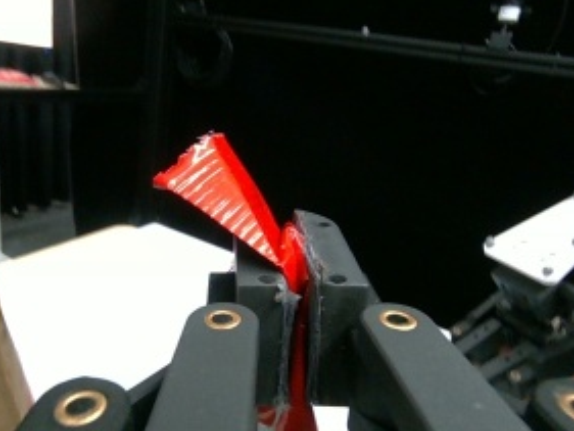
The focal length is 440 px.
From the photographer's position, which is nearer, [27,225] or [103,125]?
[103,125]

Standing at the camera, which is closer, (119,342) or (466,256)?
(119,342)

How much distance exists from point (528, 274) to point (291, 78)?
1159mm

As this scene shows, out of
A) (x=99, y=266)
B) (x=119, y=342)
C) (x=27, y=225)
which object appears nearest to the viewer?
(x=119, y=342)

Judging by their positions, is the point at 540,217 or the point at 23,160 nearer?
the point at 540,217

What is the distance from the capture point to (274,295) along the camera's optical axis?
83mm

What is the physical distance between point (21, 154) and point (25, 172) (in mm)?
97

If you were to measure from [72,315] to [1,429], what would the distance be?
257 millimetres

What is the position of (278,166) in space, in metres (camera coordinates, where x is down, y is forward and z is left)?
(-0.156, 1.422, 0.030)

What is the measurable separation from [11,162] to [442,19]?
1859 millimetres

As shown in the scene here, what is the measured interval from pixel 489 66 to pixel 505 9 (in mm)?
137

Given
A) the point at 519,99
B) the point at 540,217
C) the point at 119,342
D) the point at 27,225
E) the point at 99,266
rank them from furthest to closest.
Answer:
the point at 27,225, the point at 519,99, the point at 99,266, the point at 119,342, the point at 540,217

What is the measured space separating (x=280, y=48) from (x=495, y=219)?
0.78m

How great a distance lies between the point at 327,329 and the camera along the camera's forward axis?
3.26 inches

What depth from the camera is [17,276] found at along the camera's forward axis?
0.44 meters

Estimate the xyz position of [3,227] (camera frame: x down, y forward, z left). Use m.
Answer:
(0.056, 1.895, 1.301)

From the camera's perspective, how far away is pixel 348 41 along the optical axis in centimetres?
119.8

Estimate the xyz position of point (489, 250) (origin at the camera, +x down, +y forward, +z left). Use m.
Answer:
(0.024, 0.319, -0.138)

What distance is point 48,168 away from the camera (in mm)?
2108

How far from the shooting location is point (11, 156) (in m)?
1.93

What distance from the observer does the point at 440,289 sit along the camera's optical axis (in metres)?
1.28

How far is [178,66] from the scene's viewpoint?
1509 mm

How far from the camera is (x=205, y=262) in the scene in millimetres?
551
